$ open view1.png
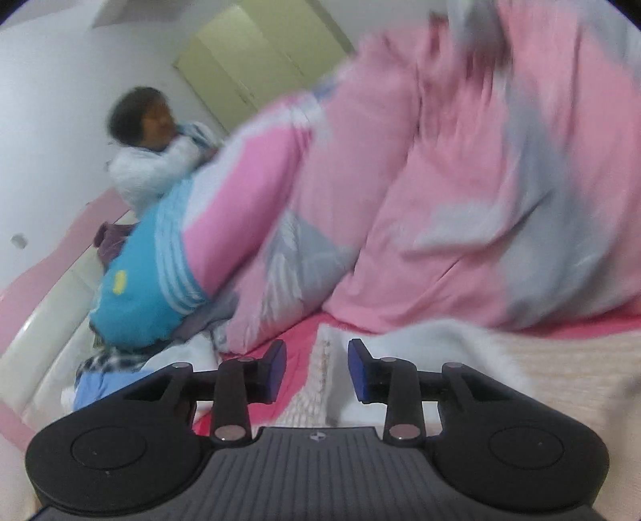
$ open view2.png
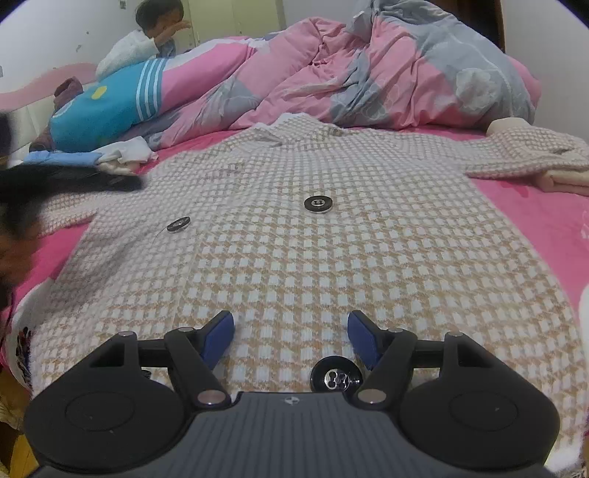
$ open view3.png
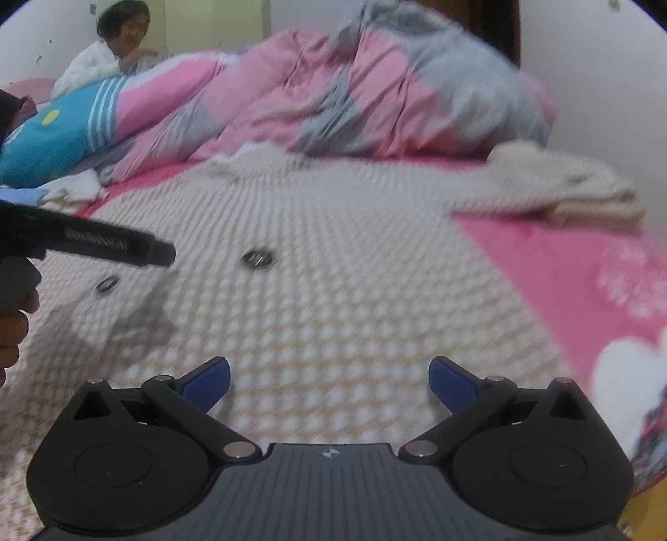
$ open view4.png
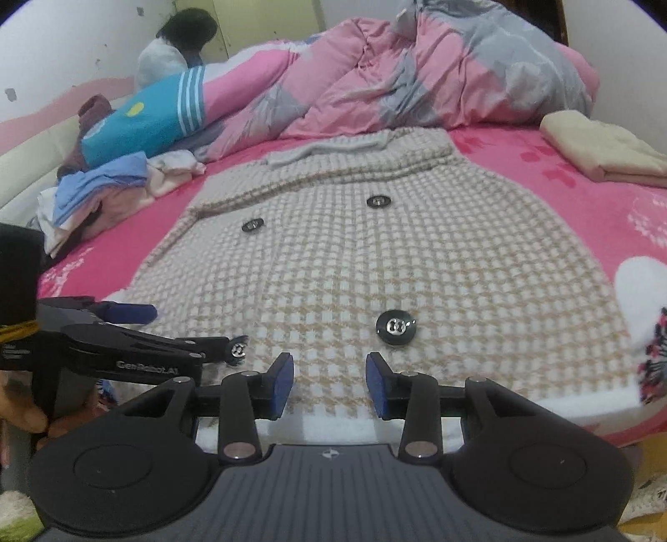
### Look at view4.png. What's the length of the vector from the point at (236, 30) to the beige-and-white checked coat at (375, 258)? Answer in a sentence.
The straight-line distance between the point at (236, 30) and the beige-and-white checked coat at (375, 258) is 2.356 meters.

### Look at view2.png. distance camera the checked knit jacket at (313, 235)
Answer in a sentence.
The camera is separated from the checked knit jacket at (313, 235) by 0.220 meters.

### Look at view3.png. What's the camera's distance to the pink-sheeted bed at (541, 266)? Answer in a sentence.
The distance from the camera to the pink-sheeted bed at (541, 266) is 0.250 meters.

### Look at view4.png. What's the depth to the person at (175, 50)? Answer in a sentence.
The camera is separated from the person at (175, 50) by 0.798 meters.

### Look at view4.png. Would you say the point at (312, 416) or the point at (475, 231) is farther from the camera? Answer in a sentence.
Comparing the point at (475, 231) and the point at (312, 416), the more distant object is the point at (475, 231).

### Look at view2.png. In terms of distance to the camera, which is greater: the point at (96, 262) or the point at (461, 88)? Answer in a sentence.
As for the point at (96, 262) and the point at (461, 88), the farther away is the point at (461, 88).

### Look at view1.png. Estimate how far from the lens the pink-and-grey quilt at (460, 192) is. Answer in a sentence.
The depth of the pink-and-grey quilt at (460, 192) is 0.282 meters.

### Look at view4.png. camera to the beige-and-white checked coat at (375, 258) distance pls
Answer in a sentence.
The beige-and-white checked coat at (375, 258) has a depth from the camera of 0.265 meters.

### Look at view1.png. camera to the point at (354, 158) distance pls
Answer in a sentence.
From the lens, the point at (354, 158) is about 0.417 meters away.

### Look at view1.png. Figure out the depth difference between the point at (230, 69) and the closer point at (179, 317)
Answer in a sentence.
Along the optical axis, the point at (230, 69) is offset behind the point at (179, 317) by 1.012 meters.

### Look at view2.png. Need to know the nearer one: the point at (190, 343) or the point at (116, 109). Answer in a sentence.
In the comparison between the point at (190, 343) and the point at (116, 109), the closer to the camera is the point at (190, 343).

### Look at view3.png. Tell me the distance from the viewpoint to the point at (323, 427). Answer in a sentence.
Along the camera's viewing axis, the point at (323, 427) is 0.131 meters out.

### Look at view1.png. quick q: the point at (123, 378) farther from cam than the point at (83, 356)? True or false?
False

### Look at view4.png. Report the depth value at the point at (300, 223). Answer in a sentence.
From the lens, the point at (300, 223) is about 0.329 meters away.

